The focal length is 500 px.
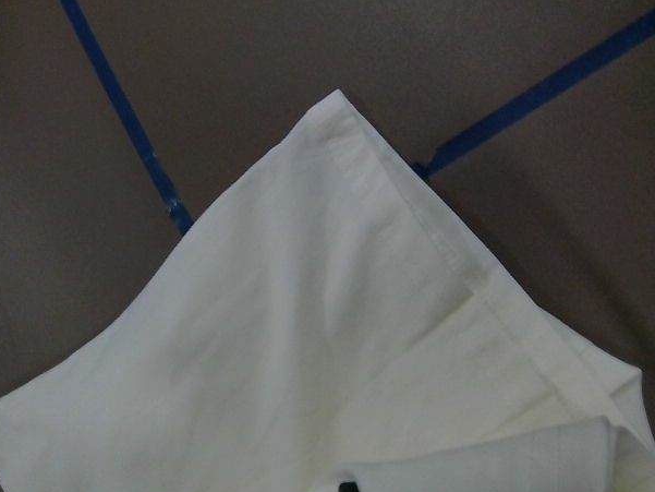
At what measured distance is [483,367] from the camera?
229 mm

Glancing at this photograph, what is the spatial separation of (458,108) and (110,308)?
0.727ft

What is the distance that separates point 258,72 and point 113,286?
0.487 ft

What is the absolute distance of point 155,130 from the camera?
11.43 inches

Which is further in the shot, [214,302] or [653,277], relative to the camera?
[214,302]

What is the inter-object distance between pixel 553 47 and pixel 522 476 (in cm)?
18.4

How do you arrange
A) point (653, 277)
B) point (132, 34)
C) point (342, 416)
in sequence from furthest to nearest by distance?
point (132, 34) → point (342, 416) → point (653, 277)

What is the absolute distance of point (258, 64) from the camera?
27.3 centimetres

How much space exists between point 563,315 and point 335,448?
125 mm

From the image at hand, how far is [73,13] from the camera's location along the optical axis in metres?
0.309

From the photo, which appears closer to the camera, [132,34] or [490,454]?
[490,454]

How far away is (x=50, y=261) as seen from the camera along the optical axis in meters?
0.308

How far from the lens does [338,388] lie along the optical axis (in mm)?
249

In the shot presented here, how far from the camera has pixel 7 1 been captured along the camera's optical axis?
32.4 centimetres

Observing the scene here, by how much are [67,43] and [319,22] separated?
0.537 feet

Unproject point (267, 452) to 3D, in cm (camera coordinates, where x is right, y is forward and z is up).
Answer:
(-3.0, 25.7, -10.5)

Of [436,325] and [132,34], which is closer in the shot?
[436,325]

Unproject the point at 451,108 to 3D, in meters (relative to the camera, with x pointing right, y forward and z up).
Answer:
(0.060, 0.243, 0.066)

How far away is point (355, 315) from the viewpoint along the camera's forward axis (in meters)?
0.247

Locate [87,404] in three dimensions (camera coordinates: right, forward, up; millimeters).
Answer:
(-137, 288, -90)

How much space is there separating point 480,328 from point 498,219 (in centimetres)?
5.1

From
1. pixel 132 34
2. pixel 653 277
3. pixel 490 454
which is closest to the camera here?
pixel 490 454

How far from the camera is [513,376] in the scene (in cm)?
22.5
